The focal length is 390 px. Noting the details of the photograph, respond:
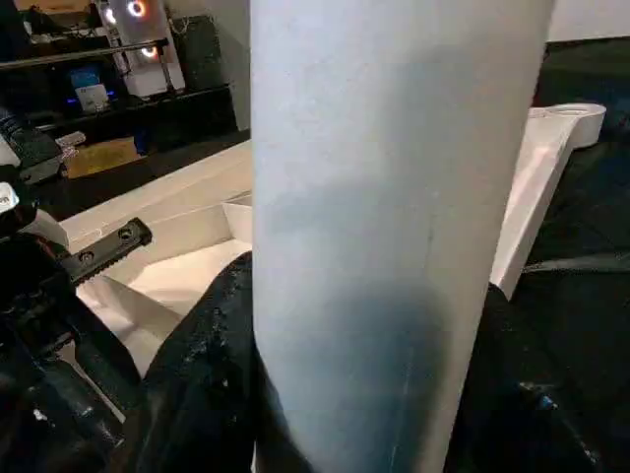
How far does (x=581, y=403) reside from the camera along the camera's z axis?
2.38 inches

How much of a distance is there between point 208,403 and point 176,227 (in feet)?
1.273

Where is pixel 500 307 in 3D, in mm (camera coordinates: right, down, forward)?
(38, 14, 79)

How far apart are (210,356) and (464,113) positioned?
0.053m

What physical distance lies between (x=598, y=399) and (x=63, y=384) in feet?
0.909

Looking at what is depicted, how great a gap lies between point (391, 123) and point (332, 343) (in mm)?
34

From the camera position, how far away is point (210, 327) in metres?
0.070

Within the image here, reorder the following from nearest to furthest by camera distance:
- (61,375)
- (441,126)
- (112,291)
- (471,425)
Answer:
1. (441,126)
2. (471,425)
3. (61,375)
4. (112,291)

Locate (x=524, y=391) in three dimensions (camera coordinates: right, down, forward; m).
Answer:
(0.034, 0.025, 0.063)

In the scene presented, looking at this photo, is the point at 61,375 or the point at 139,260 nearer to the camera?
the point at 61,375

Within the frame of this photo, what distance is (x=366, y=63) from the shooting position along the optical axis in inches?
1.82

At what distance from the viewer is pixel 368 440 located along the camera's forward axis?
0.067 metres

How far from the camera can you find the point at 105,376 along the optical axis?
21.5cm

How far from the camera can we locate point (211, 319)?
72 mm

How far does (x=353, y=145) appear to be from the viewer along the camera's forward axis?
0.164 feet

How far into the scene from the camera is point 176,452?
5.5cm

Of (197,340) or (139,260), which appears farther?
(139,260)

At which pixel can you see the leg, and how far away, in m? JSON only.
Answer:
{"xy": [393, 226], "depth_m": 0.053}
